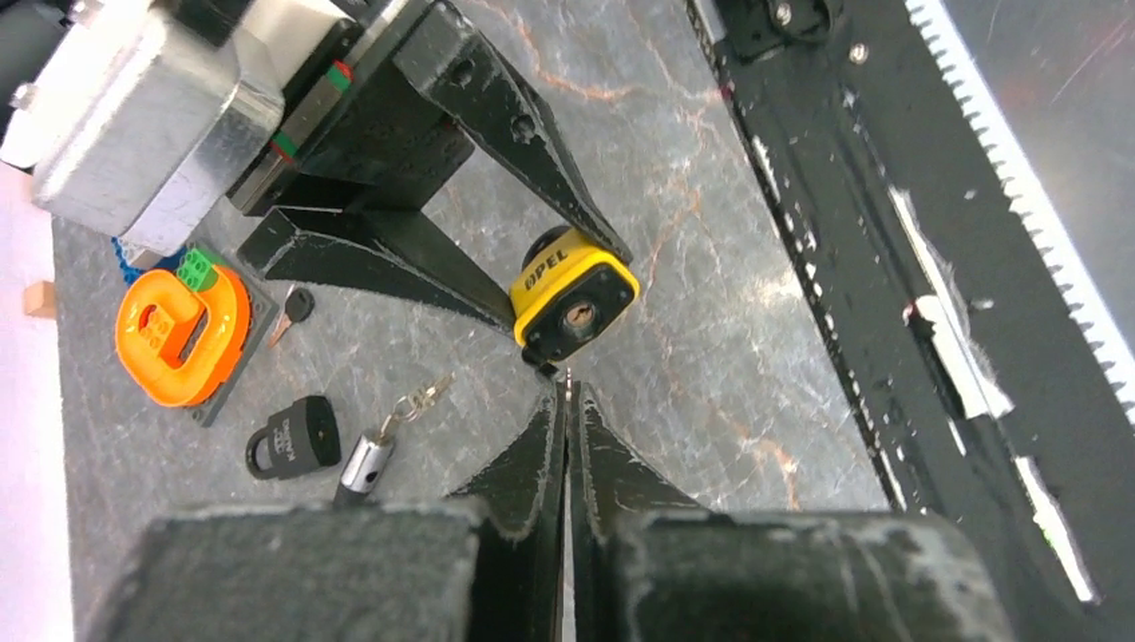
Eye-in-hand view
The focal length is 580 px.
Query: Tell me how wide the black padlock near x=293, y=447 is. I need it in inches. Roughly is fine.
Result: roughly 2 in
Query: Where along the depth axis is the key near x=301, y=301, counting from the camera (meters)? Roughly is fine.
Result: roughly 0.49 m
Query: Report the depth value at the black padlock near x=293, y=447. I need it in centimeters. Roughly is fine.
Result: roughly 44 cm
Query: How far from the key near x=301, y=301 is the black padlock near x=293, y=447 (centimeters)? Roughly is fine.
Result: roughly 12 cm
